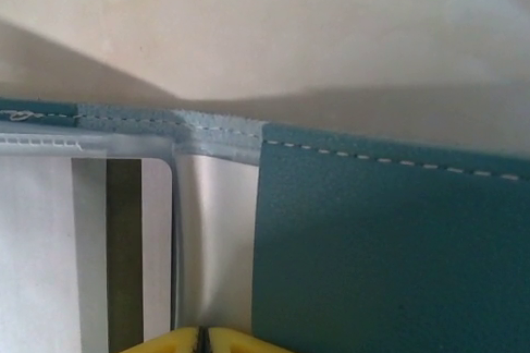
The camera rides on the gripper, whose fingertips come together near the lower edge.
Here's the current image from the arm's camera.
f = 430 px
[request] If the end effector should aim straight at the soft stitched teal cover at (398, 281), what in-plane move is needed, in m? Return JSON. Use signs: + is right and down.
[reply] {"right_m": 0.031, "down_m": -0.029}
